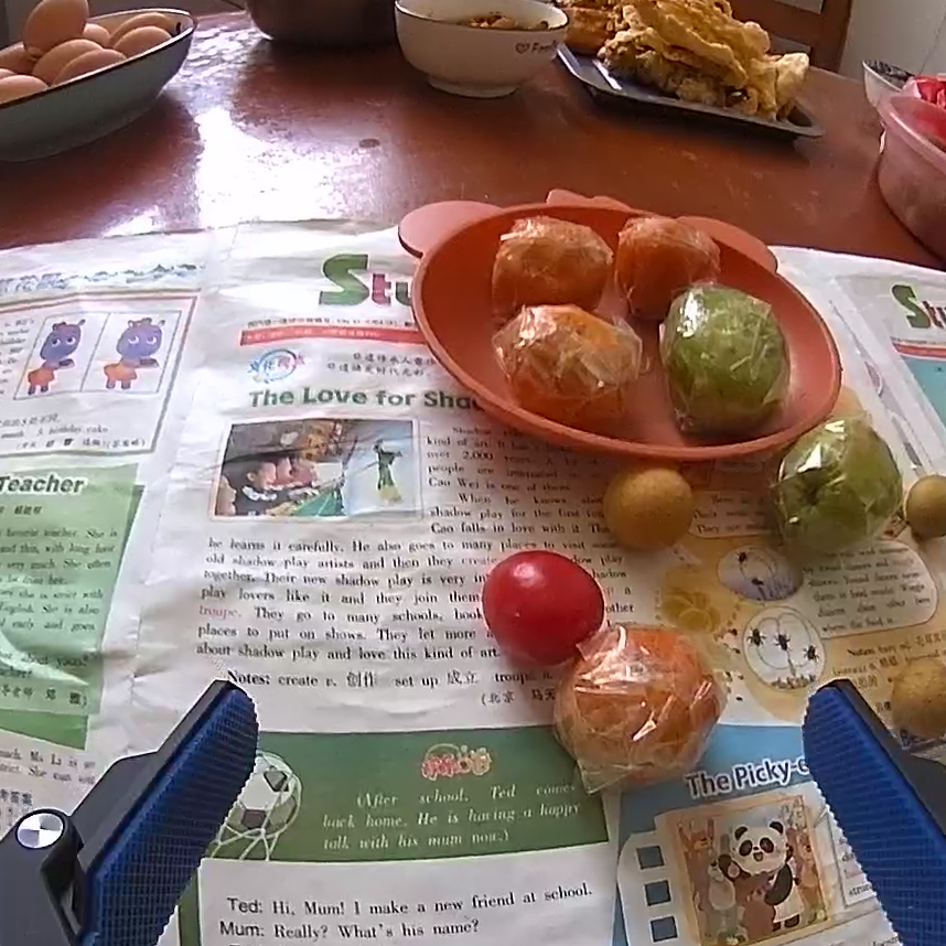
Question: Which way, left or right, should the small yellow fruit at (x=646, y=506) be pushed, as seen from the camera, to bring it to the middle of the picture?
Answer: Left.

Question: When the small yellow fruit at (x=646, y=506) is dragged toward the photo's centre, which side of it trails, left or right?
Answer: Right.

